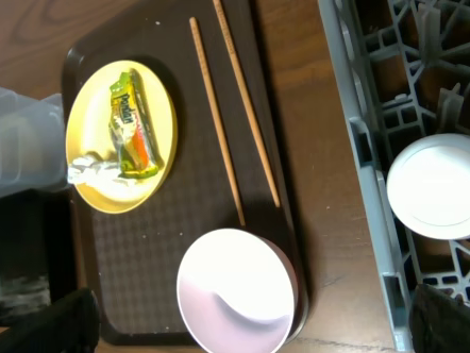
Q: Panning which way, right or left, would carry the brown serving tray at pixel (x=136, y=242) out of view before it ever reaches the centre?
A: right
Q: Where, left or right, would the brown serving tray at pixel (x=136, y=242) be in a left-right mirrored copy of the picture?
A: right
